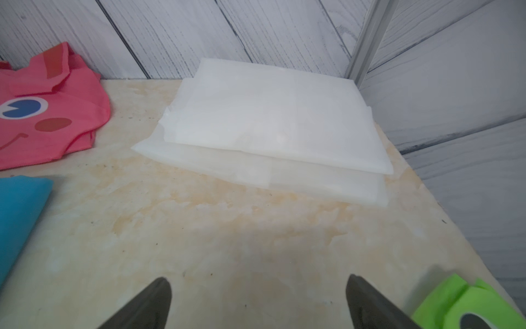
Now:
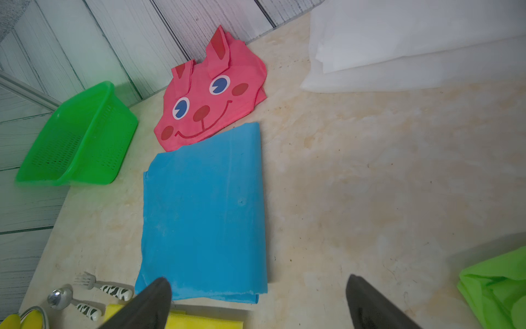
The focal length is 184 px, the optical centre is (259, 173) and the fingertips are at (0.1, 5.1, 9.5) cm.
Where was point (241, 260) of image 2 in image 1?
out of view
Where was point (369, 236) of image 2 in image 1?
out of view
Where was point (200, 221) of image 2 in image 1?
out of view
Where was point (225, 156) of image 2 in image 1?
out of view
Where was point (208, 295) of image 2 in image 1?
out of view
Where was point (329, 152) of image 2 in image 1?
[143, 246]
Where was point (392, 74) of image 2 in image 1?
[232, 165]
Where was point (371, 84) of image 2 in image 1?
[211, 169]
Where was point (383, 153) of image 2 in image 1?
[206, 256]
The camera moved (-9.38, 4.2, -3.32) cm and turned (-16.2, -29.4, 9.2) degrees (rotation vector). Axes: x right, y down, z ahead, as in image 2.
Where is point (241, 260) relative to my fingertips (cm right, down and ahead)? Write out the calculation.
Match in image 1: out of view, so can't triangulate
Depth by eye ≈ 21.7 cm
Right of the camera ≈ -2.1 cm
Down from the camera ≈ 9.6 cm
From the fingertips = (right, down, depth) - fingertips = (-2.1, 9.6, 21.7) - (0.1, 5.1, 9.5) = (-2.2, 4.5, 12.2) cm
Between the fingers? no
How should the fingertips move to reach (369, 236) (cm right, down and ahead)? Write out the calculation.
Match in image 1: out of view, so can't triangulate
Depth by eye ≈ 19.5 cm
Right of the camera ≈ 11.7 cm
Down from the camera ≈ 6.2 cm
From the fingertips = (right, down, depth) - fingertips = (11.7, 6.2, 19.5) - (0.1, 5.1, 9.5) = (11.6, 1.1, 10.0) cm
Between the fingers? no
